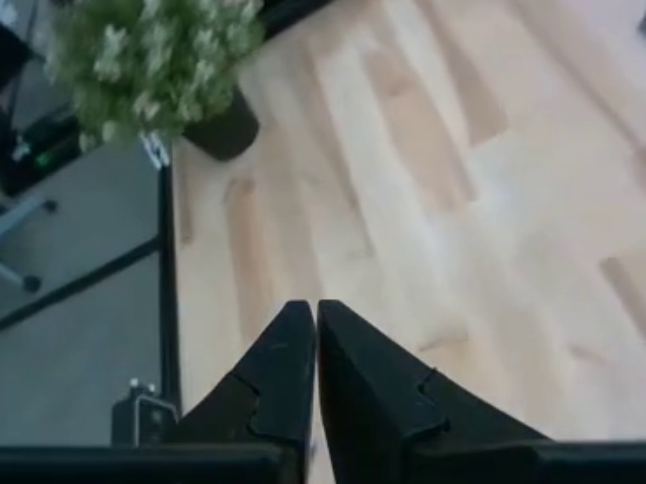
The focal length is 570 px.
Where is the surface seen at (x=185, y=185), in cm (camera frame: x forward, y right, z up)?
(58.9, -14.6, 6.0)

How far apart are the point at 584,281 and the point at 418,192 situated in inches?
5.42

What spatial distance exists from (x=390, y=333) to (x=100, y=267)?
1.787 metres

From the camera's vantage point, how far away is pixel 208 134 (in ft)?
1.775

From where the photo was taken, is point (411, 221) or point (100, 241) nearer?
point (411, 221)

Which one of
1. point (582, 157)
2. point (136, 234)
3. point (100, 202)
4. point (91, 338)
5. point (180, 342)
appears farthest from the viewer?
point (100, 202)

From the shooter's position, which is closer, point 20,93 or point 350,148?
point 350,148

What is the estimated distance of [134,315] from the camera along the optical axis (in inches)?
69.55

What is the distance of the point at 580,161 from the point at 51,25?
41.7cm

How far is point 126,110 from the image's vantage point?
44.4 centimetres

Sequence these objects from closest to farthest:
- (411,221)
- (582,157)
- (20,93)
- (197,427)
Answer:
(197,427)
(582,157)
(411,221)
(20,93)

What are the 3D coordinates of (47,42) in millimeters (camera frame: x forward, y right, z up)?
(444, -226, 164)

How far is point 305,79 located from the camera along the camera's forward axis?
58.5cm

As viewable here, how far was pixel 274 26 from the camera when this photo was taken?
0.644 m

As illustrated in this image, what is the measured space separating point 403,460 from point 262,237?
444mm

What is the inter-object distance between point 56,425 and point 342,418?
1.881 meters

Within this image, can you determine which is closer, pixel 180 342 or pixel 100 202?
pixel 180 342

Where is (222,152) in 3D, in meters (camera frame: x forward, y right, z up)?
(0.566, -0.103, 0.091)

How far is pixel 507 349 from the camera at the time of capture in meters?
0.361

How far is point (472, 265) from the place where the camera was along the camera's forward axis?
39.9 cm

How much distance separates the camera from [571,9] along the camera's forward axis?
0.472 metres

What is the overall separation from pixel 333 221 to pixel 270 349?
1.290 ft

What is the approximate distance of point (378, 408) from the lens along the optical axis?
7.0 cm
